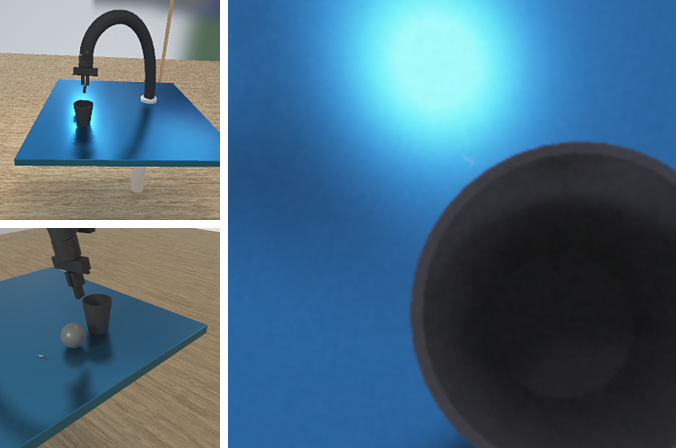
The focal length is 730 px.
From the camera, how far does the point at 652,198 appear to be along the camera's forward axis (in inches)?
7.74

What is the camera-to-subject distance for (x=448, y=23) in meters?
0.297

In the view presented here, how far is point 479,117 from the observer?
0.948ft

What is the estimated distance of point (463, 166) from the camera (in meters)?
0.286

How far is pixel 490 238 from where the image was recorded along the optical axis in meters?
0.222
